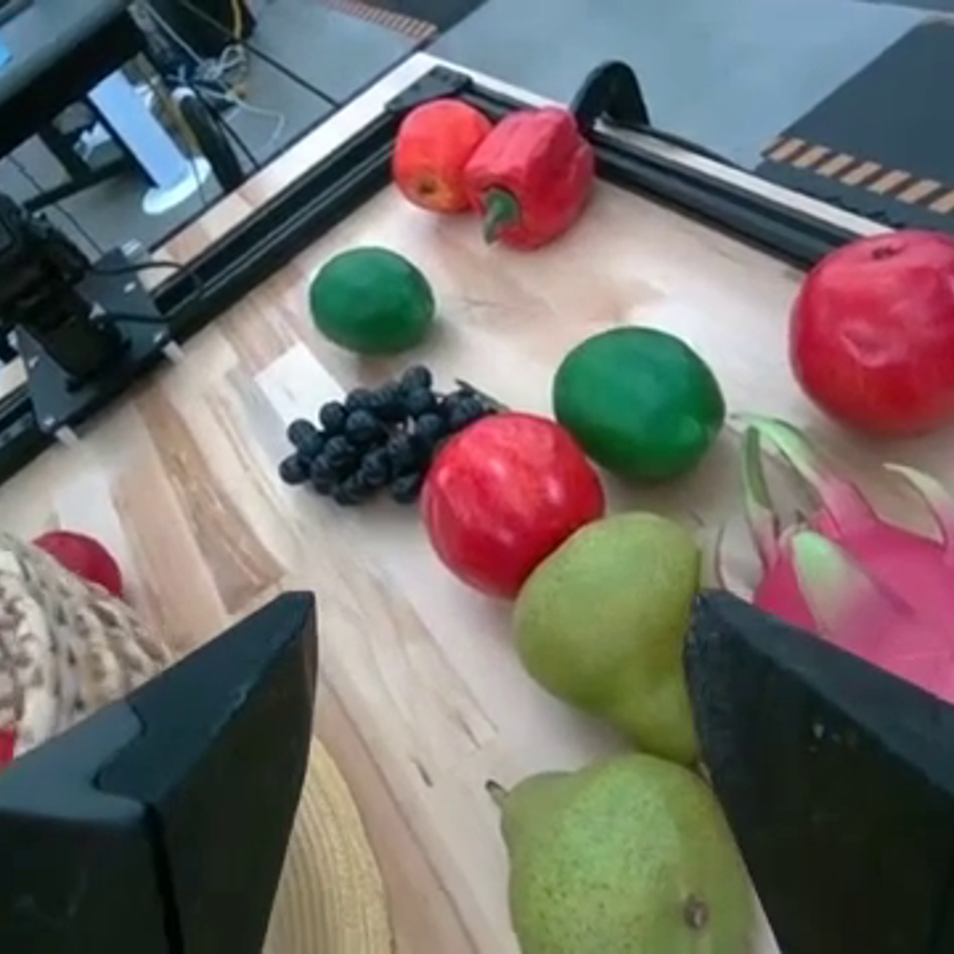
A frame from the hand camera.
Query: If the hand sits mid-frame, which side of it, right or left, has less room to spare because of the produce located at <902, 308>?
Result: right
Query: Scanning upward from the bottom edge of the image, which of the produce or the dragon fruit located at <907, 597> do you hit first?
Result: the dragon fruit
Query: If the gripper swept sideways toward the dragon fruit located at <907, 597>, which of its sides, right or left, would the gripper reach first, as seen from the camera?
Result: left
